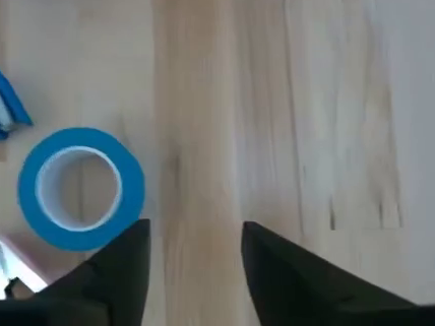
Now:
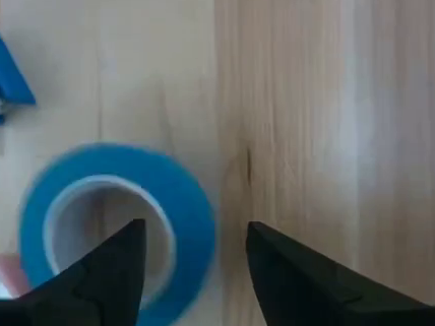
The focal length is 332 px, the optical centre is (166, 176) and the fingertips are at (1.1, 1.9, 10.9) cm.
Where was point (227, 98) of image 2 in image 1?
[163, 124]
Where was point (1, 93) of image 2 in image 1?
[14, 118]
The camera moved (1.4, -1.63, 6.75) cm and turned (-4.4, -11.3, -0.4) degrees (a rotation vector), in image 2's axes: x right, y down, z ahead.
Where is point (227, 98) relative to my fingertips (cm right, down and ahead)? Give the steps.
Match in image 1: (163, 124)
Lens distortion: small
With the camera's turn undone = (163, 124) rotated by (4.4, 11.3, 0.4) degrees = (230, 96)
Disparity in x = 230 - 227 = 3 px, too small to triangulate
Depth ~ 11.4 cm
Right of the camera = (x - centre x) * depth / focal length = (227 - 166) * 11.4 / 332 = 2.1 cm
Down from the camera = (y - centre y) * depth / focal length = (98 - 176) * 11.4 / 332 = -2.7 cm
Offset = (right, down, depth) - fingertips = (2.1, -2.7, 11.4) - (1.1, 1.9, 10.9) = (1.0, -4.6, 0.5) cm
Would the fingertips close on that exact spot? no
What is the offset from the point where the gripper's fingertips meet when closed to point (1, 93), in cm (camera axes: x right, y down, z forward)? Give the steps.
Match in image 1: (14, 118)
Lens distortion: small
With the camera's turn undone = (14, 118) rotated by (4.4, 11.3, 0.4) degrees = (86, 95)
Disparity in x = 86 - 1 = 85 px
Pixels from centre = 86 - 166 = -80 px
Depth = (focal length * move right - pixels from centre * move ahead) / disparity = (332 * 1.4 - (-80) * 6.75) / 85 = (464.8 - (-540)) / 85 = 1004.8 / 85 = 11.8 cm
Right of the camera = (x - centre x) * depth / focal length = (1 - 166) * 11.8 / 332 = -5.9 cm
Down from the camera = (y - centre y) * depth / focal length = (93 - 176) * 11.8 / 332 = -3.0 cm
Offset = (right, down, depth) - fingertips = (-5.9, -3.0, 11.8) - (1.1, 1.9, 10.9) = (-7.0, -4.9, 0.9) cm
Would the fingertips close on that exact spot? no
